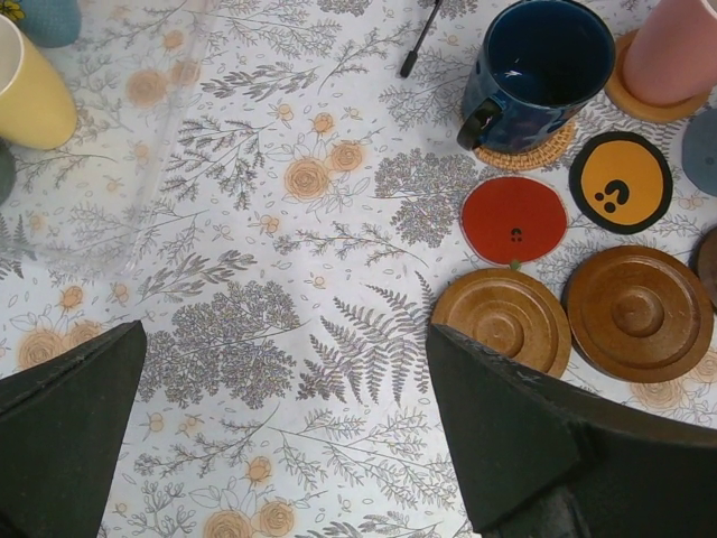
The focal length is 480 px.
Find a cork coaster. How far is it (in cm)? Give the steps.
Position in the image: (548, 151)
Endpoints: (488, 163), (573, 139)
Size in pixels = √((573 - 488)² + (163 - 139)²) = 88 px
Real size ≈ 7.7 cm
Depth = focal length · real size / size in pixels = 480 · 7.7 / 88 = 42.0 cm
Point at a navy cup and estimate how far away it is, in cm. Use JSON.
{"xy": [541, 72], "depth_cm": 40.1}
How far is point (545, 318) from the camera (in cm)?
38.2
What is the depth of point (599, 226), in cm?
40.2
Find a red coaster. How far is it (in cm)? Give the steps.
Position in the image: (514, 212)
Endpoints: (465, 235), (562, 203)
Size in pixels = √((562 - 465)² + (235 - 203)²) = 102 px
Real size ≈ 8.7 cm
Depth = focal length · real size / size in pixels = 480 · 8.7 / 102 = 40.9 cm
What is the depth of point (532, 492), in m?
0.086
